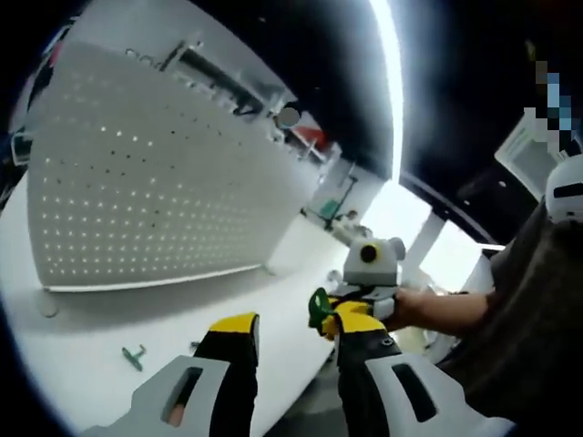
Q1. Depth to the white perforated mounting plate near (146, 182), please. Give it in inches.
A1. 8.6 inches.

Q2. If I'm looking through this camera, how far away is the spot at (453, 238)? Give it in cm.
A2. 409.5 centimeters.

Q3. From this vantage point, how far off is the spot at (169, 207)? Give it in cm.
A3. 27.7 centimeters.

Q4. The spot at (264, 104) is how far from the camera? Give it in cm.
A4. 256.0 centimeters.

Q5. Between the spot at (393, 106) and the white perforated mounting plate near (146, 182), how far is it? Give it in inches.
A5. 116.6 inches.

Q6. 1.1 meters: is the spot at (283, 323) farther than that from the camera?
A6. No.

